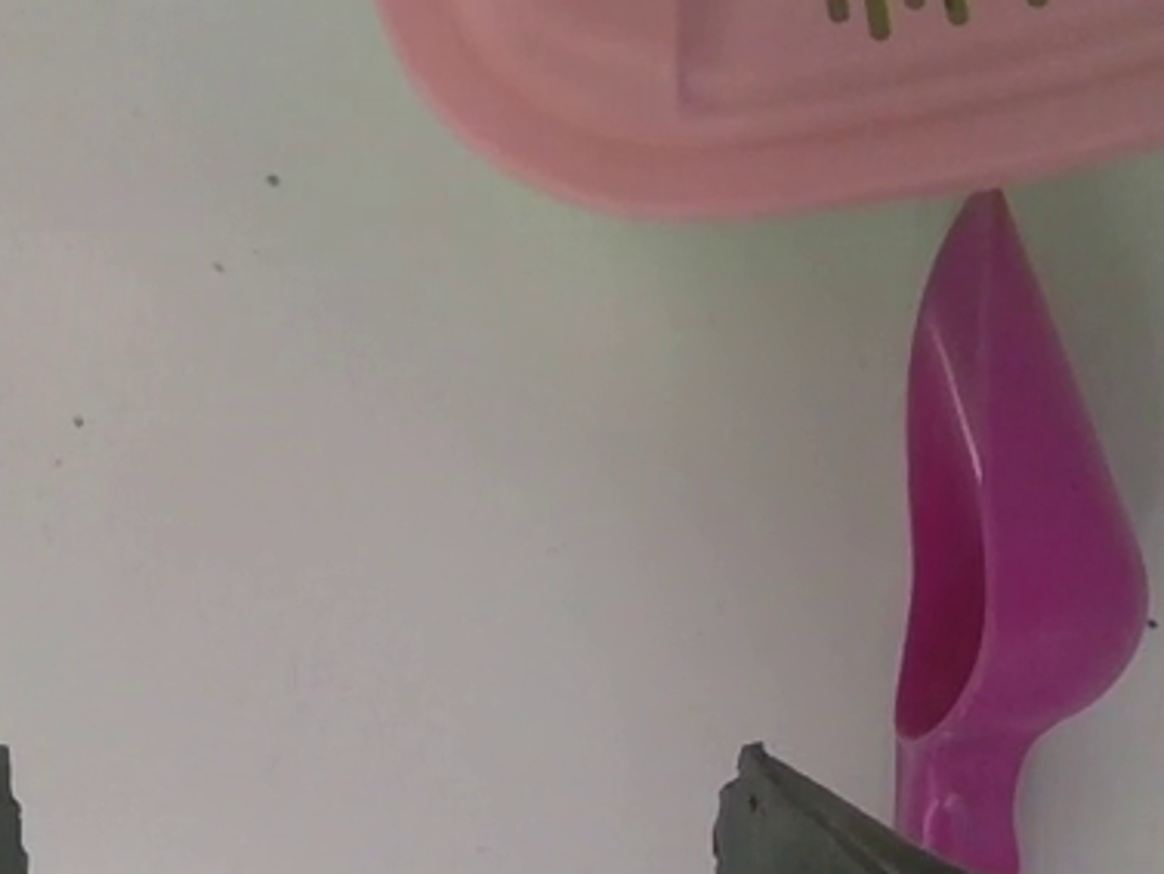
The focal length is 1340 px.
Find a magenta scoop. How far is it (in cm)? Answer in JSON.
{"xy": [1026, 622], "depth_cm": 26.8}
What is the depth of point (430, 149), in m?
0.351
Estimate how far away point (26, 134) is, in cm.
37.6
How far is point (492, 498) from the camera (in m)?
0.345
